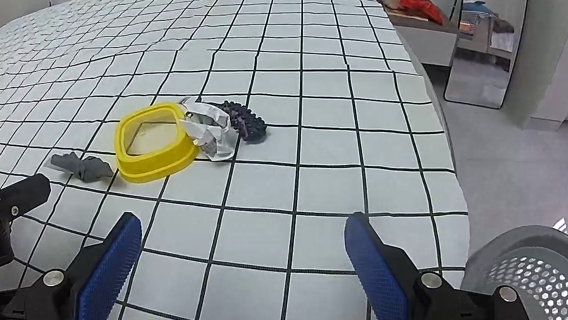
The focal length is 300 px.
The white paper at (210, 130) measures 3.0 centimeters across.
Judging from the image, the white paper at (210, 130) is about 5.2 centimeters long.
